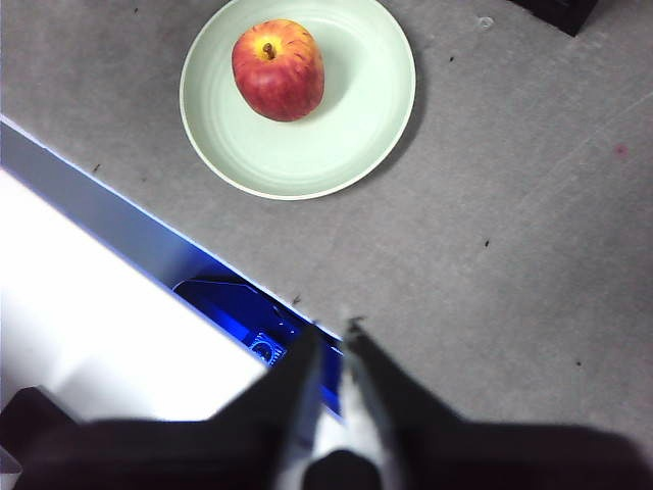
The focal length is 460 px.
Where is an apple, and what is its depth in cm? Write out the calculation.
Pixel: (278, 65)
Edges: (236, 81), (321, 60)
Span in the image = √((321 - 236)² + (81 - 60)²) = 88 px
True span ≈ 6.7 cm
Depth = focal length · true span / span in the image = 460 · 6.7 / 88 = 35.0 cm
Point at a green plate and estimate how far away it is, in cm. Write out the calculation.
Pixel: (309, 157)
Edges: (181, 100), (412, 100)
Span in the image = 412 - 181 = 231 px
True span ≈ 19.5 cm
Depth = focal length · true span / span in the image = 460 · 19.5 / 231 = 38.8 cm
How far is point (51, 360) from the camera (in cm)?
37.9
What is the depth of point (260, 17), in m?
0.412
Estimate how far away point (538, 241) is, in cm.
36.9
